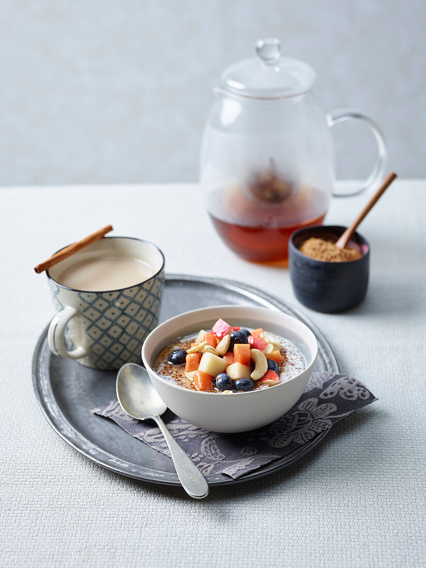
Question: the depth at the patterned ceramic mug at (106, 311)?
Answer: Close to 73.2 centimeters.

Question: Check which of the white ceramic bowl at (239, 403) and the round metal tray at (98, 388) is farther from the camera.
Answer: Probably the round metal tray.

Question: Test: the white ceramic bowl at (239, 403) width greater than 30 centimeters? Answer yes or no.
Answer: No.

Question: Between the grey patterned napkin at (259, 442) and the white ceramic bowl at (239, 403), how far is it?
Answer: My estimate is 5.2 centimeters.

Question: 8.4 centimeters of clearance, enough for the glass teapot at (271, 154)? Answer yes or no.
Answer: No.

